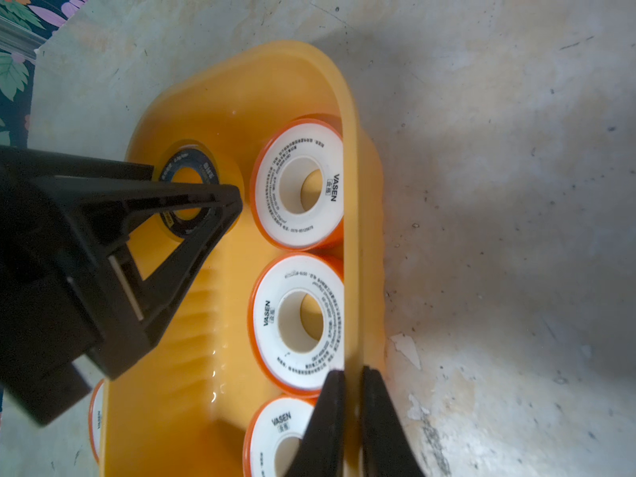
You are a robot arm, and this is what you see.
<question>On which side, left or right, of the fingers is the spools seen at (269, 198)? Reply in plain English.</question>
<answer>I'd say left.</answer>
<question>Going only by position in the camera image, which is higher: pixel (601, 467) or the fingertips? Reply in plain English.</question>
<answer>In the camera image, the fingertips appear higher than pixel (601, 467).</answer>
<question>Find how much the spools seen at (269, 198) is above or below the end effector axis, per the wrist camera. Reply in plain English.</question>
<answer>Offset is 3.9 cm up.</answer>
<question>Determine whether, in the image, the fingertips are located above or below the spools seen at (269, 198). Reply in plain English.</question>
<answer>The fingertips appear below the spools seen at (269, 198) in the image.</answer>
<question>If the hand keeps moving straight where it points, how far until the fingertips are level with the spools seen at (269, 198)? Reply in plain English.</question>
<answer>Still 7.3 cm.</answer>
